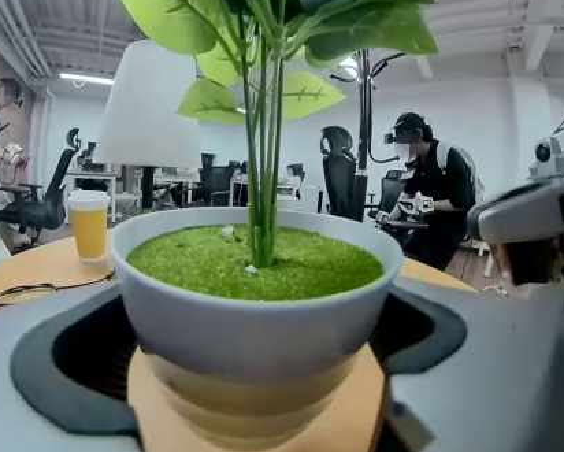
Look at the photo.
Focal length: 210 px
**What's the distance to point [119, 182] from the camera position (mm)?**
Somewhere near 4332 millimeters.

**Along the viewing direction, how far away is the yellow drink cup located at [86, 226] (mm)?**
301 millimeters or so.

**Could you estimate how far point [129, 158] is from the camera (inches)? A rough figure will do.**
Roughly 7 inches from the viewpoint.

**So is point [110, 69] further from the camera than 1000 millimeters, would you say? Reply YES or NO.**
YES

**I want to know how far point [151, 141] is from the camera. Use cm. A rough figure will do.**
Somewhere near 18 centimeters.

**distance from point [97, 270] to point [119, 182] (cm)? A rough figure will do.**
About 565 centimeters, straight-line.

